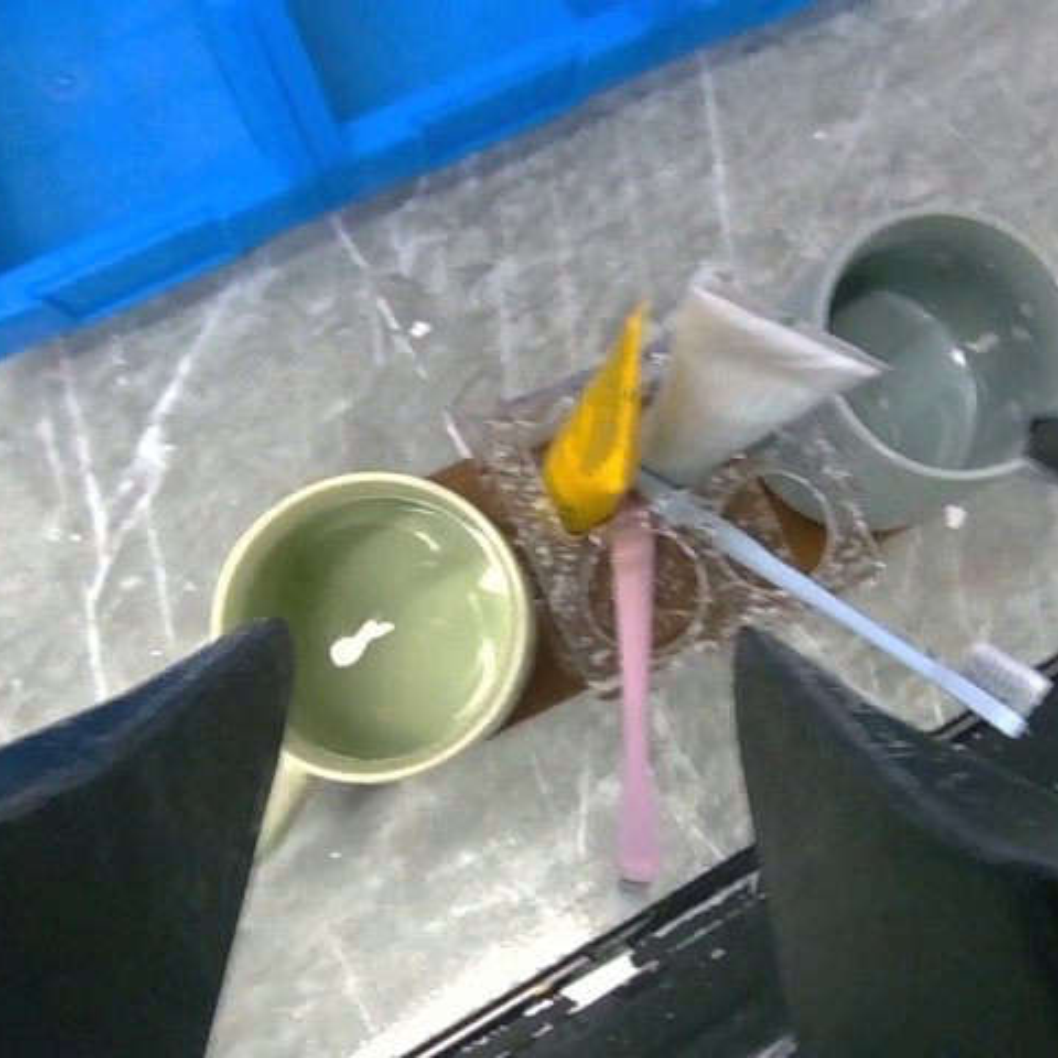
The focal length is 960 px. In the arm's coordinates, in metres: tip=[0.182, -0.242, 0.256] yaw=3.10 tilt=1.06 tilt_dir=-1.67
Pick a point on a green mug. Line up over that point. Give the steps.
Green mug: at (375, 560)
Spot straight below the gripper: (477, 674)
Gap right in the picture ≈ -0.039 m
Gap up in the picture ≈ 0.041 m
Picture right, in the arm's axes = (cos(yaw), sin(yaw)) = (cos(3.10), sin(3.10)) = (-0.999, 0.042)
Picture up, in the arm's axes = (-sin(yaw), cos(yaw)) = (-0.042, -0.999)
Move = gap right * picture right + gap up * picture up = -0.039 * (-0.999, 0.042) + 0.041 * (-0.042, -0.999) = (0.037, -0.043) m
New position = tip + move = (0.182, -0.242) + (0.037, -0.043) = (0.219, -0.285) m
Length of the move = sqrt(0.037^2 + (-0.043)^2) = 0.057 m
Lined up before moving (within 0.02 m)? 0.057 >= 0.02, so no
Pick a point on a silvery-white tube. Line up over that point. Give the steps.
Silvery-white tube: at (757, 364)
Spot straight below the gripper: (477, 674)
Gap right in the picture ≈ 0.066 m
Gap up in the picture ≈ 0.076 m
Picture right, in the arm's axes = (cos(yaw), sin(yaw)) = (cos(3.10), sin(3.10)) = (-0.999, 0.042)
Picture up, in the arm's axes = (-sin(yaw), cos(yaw)) = (-0.042, -0.999)
Move = gap right * picture right + gap up * picture up = 0.066 * (-0.999, 0.042) + 0.076 * (-0.042, -0.999) = (-0.069, -0.073) m
New position = tip + move = (0.182, -0.242) + (-0.069, -0.073) = (0.113, -0.315) m
Length of the move = sqrt((-0.069)^2 + (-0.073)^2) = 0.100 m
Lined up before moving (within 0.02 m)? 0.100 >= 0.02, so no
